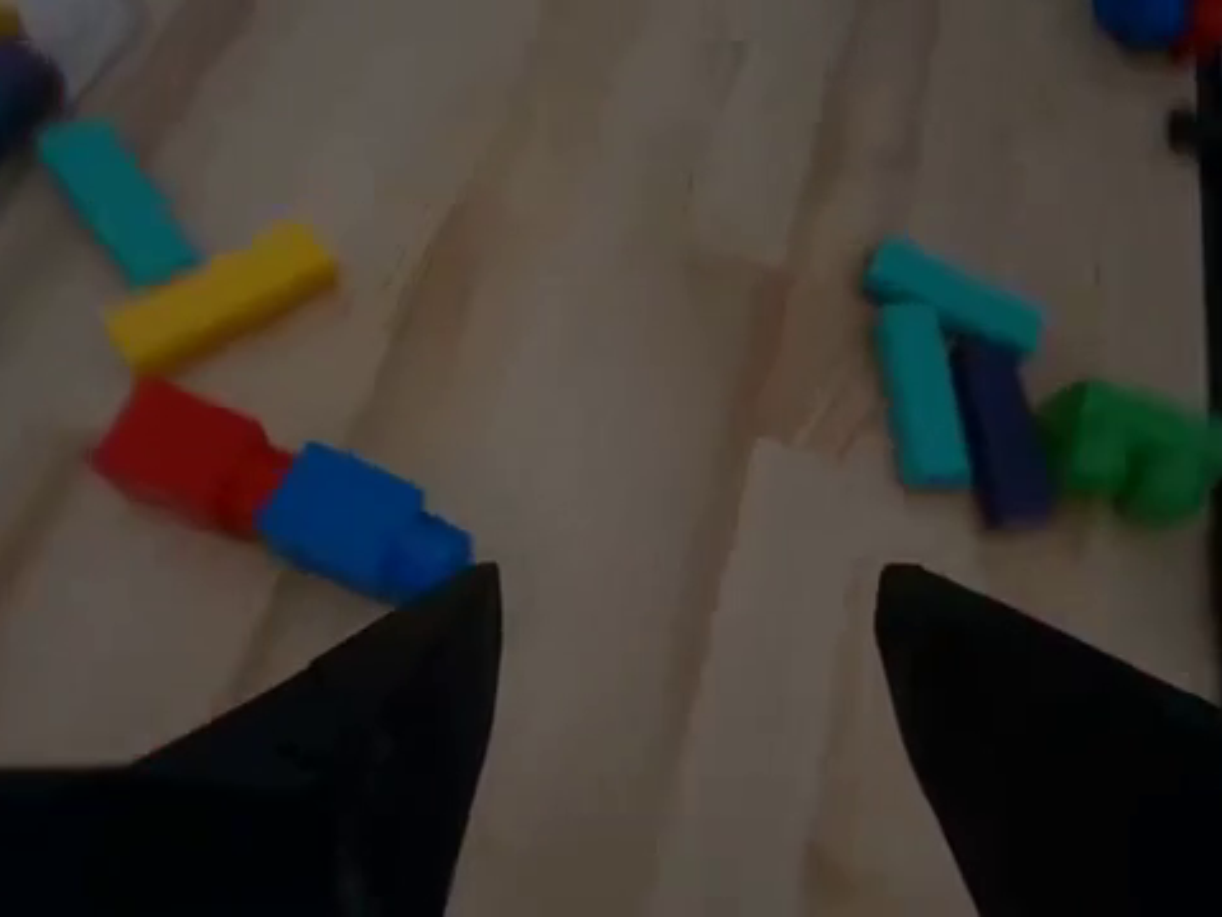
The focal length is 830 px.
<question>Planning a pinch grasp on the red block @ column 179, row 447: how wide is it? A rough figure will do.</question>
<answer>0.03 m</answer>
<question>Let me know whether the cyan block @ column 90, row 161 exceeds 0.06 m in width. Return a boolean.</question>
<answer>false</answer>
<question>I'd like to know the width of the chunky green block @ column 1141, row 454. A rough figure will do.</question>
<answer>0.04 m</answer>
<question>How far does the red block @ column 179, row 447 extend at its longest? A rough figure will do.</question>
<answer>0.05 m</answer>
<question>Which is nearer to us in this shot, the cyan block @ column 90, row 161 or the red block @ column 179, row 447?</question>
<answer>the red block</answer>
